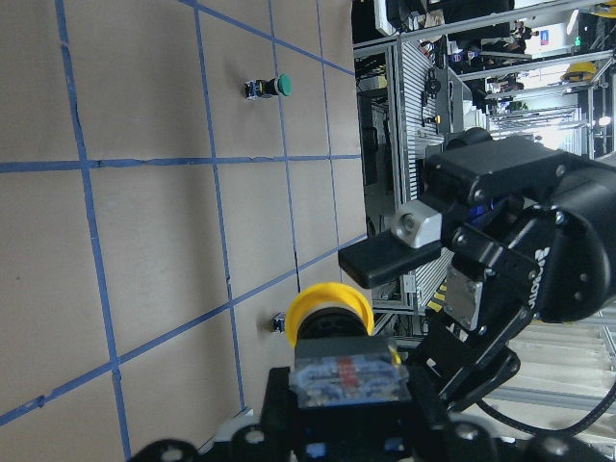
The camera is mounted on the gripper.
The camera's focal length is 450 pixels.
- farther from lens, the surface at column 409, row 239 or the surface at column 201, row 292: The surface at column 201, row 292.
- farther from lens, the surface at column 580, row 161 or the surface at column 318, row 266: The surface at column 318, row 266.
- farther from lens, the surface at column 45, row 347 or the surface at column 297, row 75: The surface at column 297, row 75.
